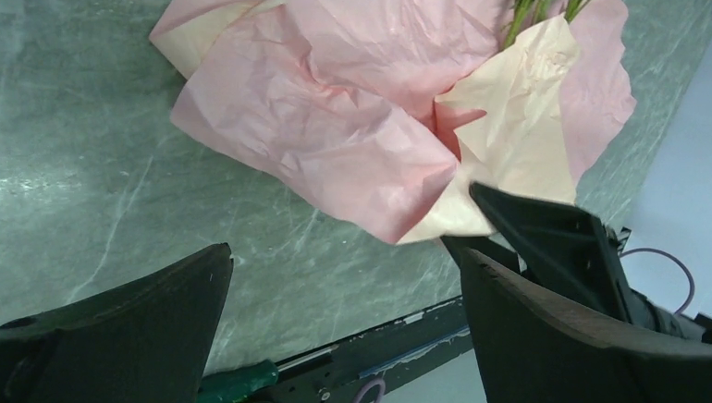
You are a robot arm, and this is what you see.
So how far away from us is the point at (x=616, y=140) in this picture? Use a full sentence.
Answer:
The distance from the camera to the point at (x=616, y=140) is 627 mm.
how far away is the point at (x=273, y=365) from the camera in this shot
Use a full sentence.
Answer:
From the lens, the point at (x=273, y=365) is about 354 mm away.
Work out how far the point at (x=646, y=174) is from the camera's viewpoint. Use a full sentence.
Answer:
The camera sees the point at (x=646, y=174) at a depth of 790 mm.
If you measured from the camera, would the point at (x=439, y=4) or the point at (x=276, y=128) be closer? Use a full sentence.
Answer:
Weighing the point at (x=439, y=4) against the point at (x=276, y=128) for camera distance, the nearer is the point at (x=276, y=128).
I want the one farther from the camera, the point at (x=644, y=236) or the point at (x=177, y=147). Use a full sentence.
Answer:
Of the pair the point at (x=644, y=236) and the point at (x=177, y=147), the one farther out is the point at (x=644, y=236).
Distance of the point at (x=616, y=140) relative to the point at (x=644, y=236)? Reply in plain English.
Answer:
Straight-line distance, the point at (x=644, y=236) to the point at (x=616, y=140): 364 mm.
